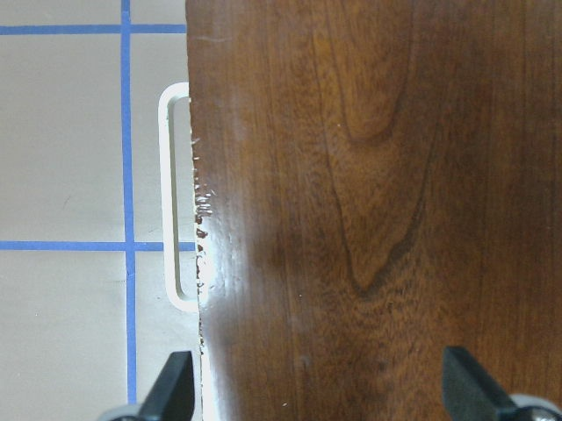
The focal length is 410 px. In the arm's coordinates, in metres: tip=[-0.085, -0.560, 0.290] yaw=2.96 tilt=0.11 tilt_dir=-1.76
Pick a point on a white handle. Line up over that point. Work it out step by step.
White handle: at (178, 91)
Going straight down, the gripper lands at: (305, 306)
Gap right in the picture: about -0.086 m
Gap up in the picture: about 0.146 m
Picture right, in the arm's axes = (cos(yaw), sin(yaw)) = (cos(2.96), sin(2.96)) = (-0.984, 0.181)
Picture up, in the arm's axes = (-sin(yaw), cos(yaw)) = (-0.181, -0.984)
Move = gap right * picture right + gap up * picture up = -0.086 * (-0.984, 0.181) + 0.146 * (-0.181, -0.984) = (0.058, -0.159) m
Target = tip + move = (-0.085, -0.560) + (0.058, -0.159) = (-0.027, -0.719) m
Distance to move = sqrt(0.058^2 + (-0.159)^2) = 0.169 m
Lined up before moving (within 0.02 m)? 0.169 >= 0.02, so no
